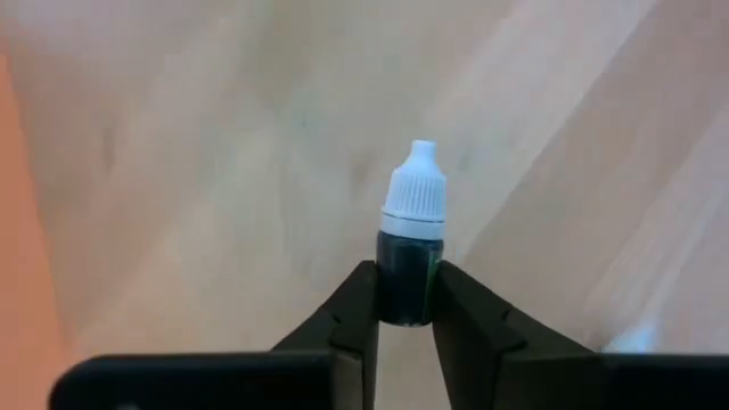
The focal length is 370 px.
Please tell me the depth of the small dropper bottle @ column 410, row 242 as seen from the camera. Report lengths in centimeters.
9.2 centimeters
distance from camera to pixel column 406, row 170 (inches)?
3.9 inches
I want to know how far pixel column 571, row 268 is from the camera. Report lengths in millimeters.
146 millimeters
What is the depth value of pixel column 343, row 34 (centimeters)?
15.4 centimeters
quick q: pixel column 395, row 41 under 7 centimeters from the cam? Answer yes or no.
No
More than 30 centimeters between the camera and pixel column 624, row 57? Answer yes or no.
No
